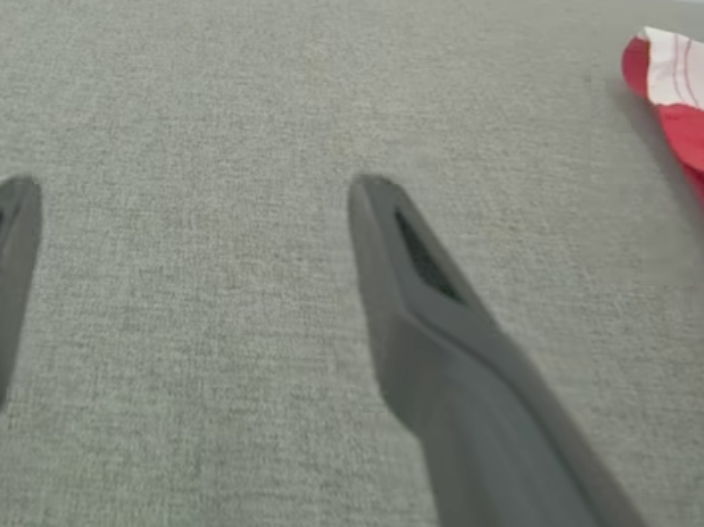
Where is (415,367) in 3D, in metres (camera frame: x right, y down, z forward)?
(0.006, 0.011, 0.086)

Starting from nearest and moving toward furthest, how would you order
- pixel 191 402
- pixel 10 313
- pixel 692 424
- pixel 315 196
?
1. pixel 10 313
2. pixel 191 402
3. pixel 692 424
4. pixel 315 196

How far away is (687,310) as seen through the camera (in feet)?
0.78

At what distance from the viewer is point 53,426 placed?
16.9 centimetres

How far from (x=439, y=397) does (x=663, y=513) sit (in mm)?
133

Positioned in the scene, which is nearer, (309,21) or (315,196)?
(315,196)

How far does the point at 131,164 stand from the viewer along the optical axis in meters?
0.23

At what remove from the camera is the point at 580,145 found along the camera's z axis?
0.29 metres

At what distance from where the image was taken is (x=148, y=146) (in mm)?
240

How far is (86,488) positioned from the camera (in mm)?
163

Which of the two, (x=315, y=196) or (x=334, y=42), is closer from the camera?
(x=315, y=196)

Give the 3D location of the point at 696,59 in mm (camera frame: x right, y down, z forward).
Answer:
(130, -79, 314)

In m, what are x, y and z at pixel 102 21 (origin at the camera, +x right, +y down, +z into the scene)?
(-0.103, -0.102, 0.300)

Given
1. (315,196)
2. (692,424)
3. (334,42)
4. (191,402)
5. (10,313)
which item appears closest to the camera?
(10,313)

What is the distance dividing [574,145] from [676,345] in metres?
0.09

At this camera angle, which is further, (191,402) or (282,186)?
(282,186)

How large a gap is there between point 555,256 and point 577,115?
0.09 meters

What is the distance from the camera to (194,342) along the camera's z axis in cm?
19.2

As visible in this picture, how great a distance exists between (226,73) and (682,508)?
0.641 ft

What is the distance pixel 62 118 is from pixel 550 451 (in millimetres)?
215

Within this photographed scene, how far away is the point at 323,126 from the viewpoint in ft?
0.88

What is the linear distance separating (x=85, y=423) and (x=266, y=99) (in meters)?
0.14

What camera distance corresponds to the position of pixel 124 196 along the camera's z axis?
221mm
